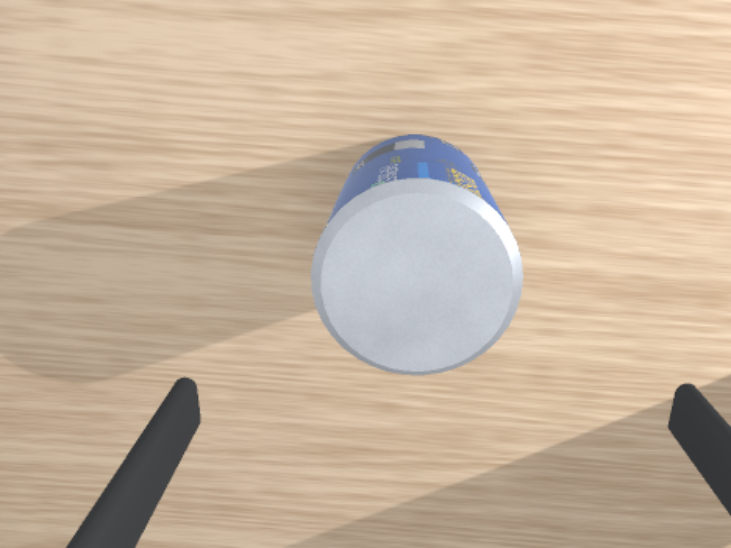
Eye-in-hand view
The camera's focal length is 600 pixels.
Query: What's nearer the camera in this picture, the can @ <416, 259> or the point at <122, 258>?
Result: the can @ <416, 259>
Query: Can you measure the can @ <416, 259> to the point at <333, 277>?
Result: 2.9 centimetres
Query: in the picture how much farther away the point at <659, 519> is than the point at <333, 277>
Result: 16.3 centimetres
Query: Looking at this photo, is the point at <449, 362> or the point at <106, 267> farther from where the picture was taken?
Result: the point at <106, 267>
Query: Tell me how far into the scene the point at <633, 381> sits, measured from the camera.
Result: 33.4 centimetres
Query: What distance separates the point at <299, 545> from the camera?
Result: 39.4 centimetres
Query: If you measured straight from the point at <449, 362> to the point at <122, 258> with a ruler, what would you get?
Result: 20.1 centimetres
